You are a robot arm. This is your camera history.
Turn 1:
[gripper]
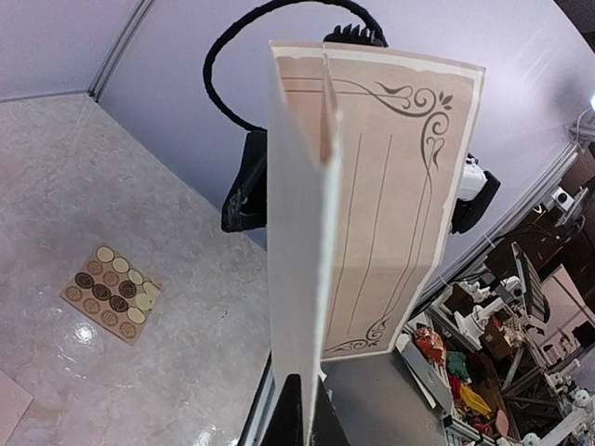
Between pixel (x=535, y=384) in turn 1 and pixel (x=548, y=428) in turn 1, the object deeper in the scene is pixel (x=535, y=384) in turn 1.
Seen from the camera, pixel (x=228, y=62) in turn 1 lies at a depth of 67 cm.
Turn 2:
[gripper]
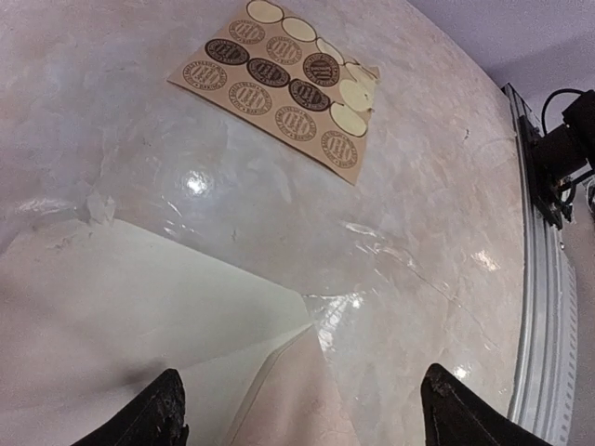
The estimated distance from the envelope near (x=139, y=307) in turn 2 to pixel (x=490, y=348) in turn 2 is 20 cm.
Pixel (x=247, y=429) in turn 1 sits 37 cm from the camera.
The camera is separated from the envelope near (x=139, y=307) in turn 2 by 10 cm.
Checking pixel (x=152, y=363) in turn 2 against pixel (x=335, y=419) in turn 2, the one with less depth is pixel (x=152, y=363) in turn 2.
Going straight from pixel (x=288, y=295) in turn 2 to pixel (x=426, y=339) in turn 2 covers 8 cm.
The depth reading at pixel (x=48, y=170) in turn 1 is 43 cm.
